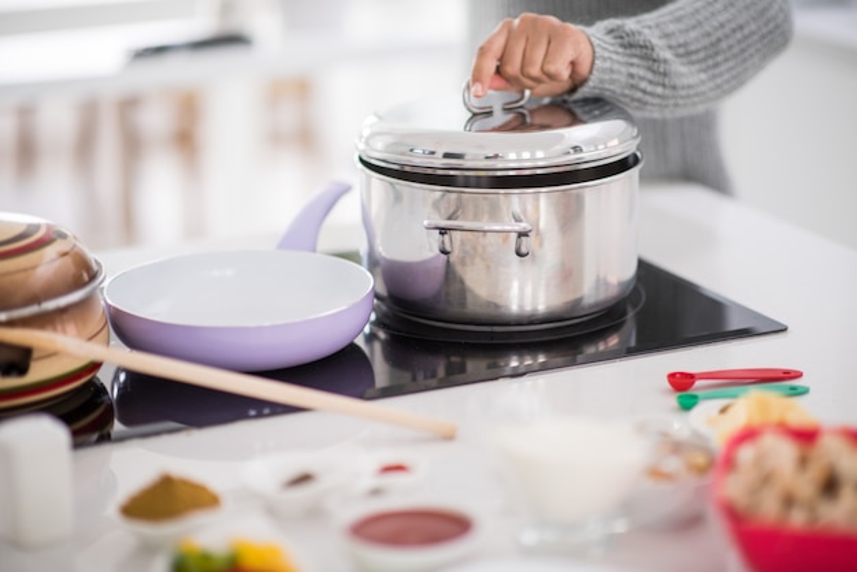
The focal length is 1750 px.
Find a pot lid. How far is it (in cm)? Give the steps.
Location: (497, 133)
Endpoints: (360, 136), (637, 130)
Apparent size = sqrt((637 - 360)^2 + (136 - 130)^2) = 277 px
Actual size ≈ 23.5 cm
Depth = focal length * actual size / apparent size = 1750 * 23.5 / 277 = 148.5 cm
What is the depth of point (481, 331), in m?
1.50
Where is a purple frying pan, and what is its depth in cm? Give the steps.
Location: (247, 301)
Endpoints: (110, 320), (373, 282)
Apparent size = sqrt((373 - 110)^2 + (320 - 282)^2) = 266 px
Actual size ≈ 22.7 cm
Depth = focal length * actual size / apparent size = 1750 * 22.7 / 266 = 149.3 cm
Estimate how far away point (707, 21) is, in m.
1.81
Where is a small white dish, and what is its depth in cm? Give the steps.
Location: (299, 481)
Endpoints: (247, 486), (356, 472)
Apparent size = sqrt((356 - 247)^2 + (486 - 472)^2) = 110 px
Actual size ≈ 7.7 cm
Depth = focal length * actual size / apparent size = 1750 * 7.7 / 110 = 122.5 cm
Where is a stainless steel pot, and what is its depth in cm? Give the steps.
Location: (500, 211)
Endpoints: (363, 208), (634, 211)
Apparent size = sqrt((634 - 363)^2 + (211 - 208)^2) = 271 px
Actual size ≈ 22.7 cm
Depth = focal length * actual size / apparent size = 1750 * 22.7 / 271 = 146.6 cm
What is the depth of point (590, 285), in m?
1.48
